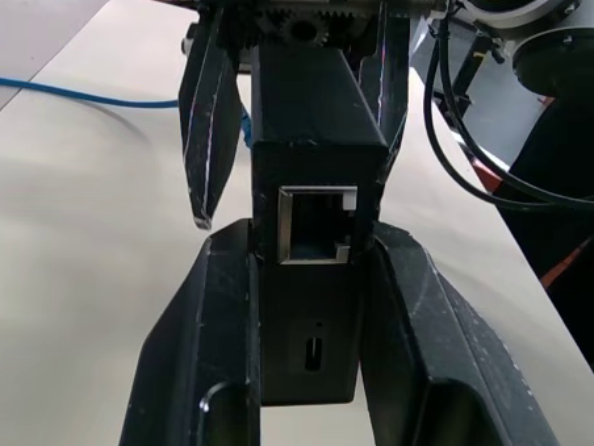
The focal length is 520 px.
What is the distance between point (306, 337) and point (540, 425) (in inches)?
1.53

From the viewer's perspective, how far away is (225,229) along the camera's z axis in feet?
0.299

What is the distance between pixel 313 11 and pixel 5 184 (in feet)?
0.758

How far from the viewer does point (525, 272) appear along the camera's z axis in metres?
0.374

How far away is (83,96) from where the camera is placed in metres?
0.388

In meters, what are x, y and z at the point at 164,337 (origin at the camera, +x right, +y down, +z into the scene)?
(-0.017, 0.015, 0.068)

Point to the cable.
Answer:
(37,87)

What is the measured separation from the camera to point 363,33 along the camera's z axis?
0.153 metres

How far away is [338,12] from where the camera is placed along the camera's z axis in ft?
0.482

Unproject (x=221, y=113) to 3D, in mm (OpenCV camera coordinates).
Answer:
(-21, -30, 141)

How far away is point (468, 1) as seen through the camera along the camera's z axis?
0.285 meters

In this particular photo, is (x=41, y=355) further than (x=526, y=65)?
No

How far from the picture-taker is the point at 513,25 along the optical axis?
0.915 ft

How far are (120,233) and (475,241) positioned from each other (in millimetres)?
250

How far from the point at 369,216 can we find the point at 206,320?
0.099 feet

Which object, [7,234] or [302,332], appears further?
[7,234]

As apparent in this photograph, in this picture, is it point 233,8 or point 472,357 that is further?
point 233,8

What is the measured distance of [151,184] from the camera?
0.331m
